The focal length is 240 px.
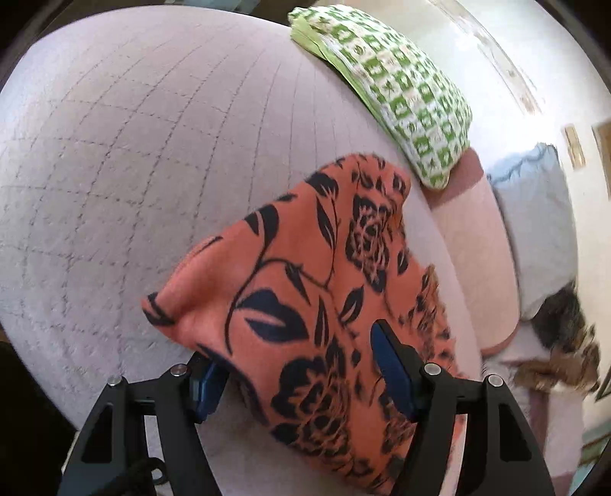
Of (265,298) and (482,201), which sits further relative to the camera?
(482,201)

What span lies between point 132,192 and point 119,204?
1.1cm

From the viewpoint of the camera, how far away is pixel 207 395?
0.065 metres

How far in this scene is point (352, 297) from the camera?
0.490ft

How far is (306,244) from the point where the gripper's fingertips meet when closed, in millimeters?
46

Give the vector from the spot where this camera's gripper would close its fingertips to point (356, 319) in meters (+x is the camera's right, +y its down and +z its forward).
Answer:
(0.034, 0.005, 0.017)

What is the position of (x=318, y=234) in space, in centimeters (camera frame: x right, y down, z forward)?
(0.6, -1.3, 12.1)

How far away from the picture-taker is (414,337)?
0.729 ft

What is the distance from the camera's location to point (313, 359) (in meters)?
0.094

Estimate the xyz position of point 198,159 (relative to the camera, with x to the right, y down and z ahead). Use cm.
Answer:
(-7.7, -7.1, 14.2)

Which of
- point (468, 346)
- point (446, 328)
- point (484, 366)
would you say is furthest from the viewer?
point (484, 366)

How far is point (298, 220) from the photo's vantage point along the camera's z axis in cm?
11.1

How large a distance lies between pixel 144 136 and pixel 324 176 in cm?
13.2

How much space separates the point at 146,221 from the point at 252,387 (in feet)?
0.350

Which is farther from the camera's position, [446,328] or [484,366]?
[484,366]

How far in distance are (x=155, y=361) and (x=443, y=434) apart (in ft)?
0.421

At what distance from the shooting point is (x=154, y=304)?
0.069 m

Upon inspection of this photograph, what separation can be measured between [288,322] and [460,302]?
664 millimetres

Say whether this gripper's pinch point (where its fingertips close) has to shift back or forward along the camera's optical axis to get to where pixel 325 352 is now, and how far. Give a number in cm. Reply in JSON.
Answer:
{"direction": "back", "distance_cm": 2.7}

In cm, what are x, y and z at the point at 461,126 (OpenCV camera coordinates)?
(36.9, -31.5, 39.2)

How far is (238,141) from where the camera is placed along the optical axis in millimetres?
170

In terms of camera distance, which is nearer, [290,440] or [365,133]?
[290,440]

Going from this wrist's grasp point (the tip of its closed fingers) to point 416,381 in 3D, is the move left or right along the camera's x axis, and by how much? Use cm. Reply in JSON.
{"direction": "right", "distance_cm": 3.9}

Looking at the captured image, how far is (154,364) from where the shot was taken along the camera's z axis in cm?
9.3

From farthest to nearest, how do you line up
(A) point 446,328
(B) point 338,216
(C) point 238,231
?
(A) point 446,328 → (B) point 338,216 → (C) point 238,231

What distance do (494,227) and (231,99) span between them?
29.78 inches

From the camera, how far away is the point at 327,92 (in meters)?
0.319
